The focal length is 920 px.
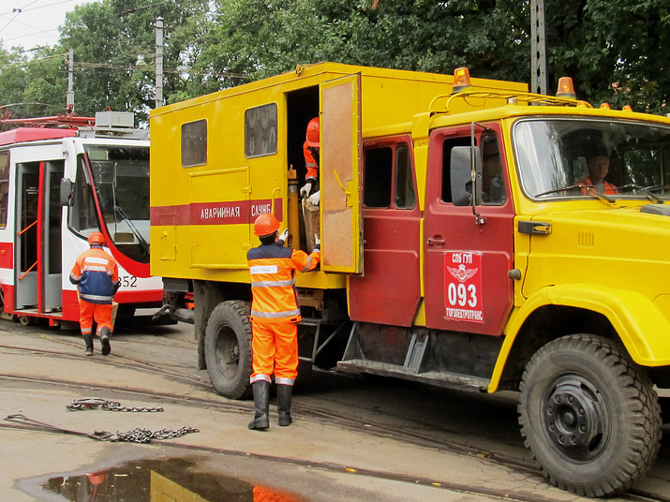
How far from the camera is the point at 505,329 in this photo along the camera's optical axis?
6.46m

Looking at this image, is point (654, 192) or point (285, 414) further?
point (285, 414)

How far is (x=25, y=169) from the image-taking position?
1482cm

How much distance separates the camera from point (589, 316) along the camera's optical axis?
6186 millimetres

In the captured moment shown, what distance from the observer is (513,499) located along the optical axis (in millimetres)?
5784

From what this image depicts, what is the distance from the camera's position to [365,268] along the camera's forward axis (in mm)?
7770

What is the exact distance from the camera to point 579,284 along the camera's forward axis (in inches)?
235

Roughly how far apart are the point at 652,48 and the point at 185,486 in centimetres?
1198

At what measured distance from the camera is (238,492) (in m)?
6.00

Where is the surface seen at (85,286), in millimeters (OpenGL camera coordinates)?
(-3195, -446, -12003)

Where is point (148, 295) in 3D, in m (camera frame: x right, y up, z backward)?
(-2.77, -0.66, -13.89)

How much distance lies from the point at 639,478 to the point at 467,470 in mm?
1330

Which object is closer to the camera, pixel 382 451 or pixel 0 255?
pixel 382 451

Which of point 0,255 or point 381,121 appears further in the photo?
point 0,255

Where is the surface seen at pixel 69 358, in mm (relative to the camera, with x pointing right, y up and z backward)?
(-3336, -1346, -11826)

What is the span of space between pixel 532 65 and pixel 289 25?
254 inches

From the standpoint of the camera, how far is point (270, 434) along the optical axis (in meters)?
7.64

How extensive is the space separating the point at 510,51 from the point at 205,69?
65.6 feet

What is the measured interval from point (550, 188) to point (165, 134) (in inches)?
208

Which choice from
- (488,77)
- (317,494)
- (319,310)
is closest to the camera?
(317,494)

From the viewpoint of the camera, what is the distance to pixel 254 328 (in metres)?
7.87

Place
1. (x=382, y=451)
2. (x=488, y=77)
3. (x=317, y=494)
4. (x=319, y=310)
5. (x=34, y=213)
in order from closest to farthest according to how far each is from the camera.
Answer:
(x=317, y=494)
(x=382, y=451)
(x=319, y=310)
(x=34, y=213)
(x=488, y=77)

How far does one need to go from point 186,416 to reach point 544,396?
3.63 meters
